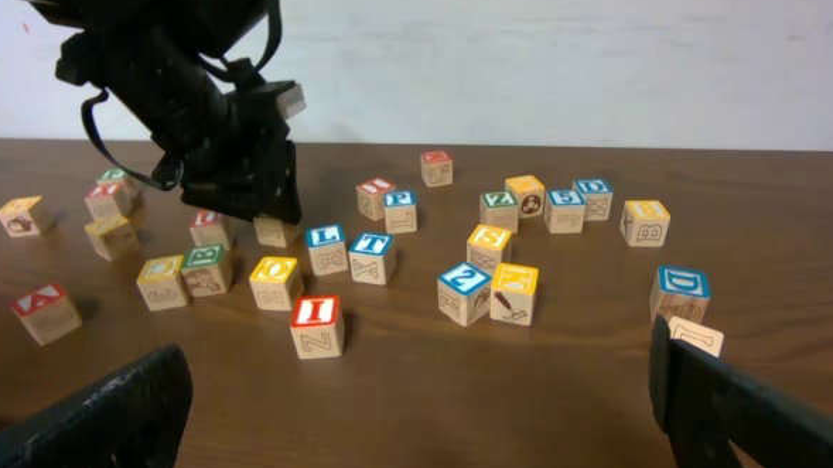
(1) Scanning the image left to right, which of the wooden cube at pixel (x=45, y=308) or the J-marked block at pixel (x=680, y=293) would the arm reach last?
Solution: the J-marked block
(2) With x increasing to the right across the image, is the x-coordinate of the wooden cube at pixel (x=45, y=308) greater than that of the J-marked block at pixel (x=680, y=293)?
Solution: no
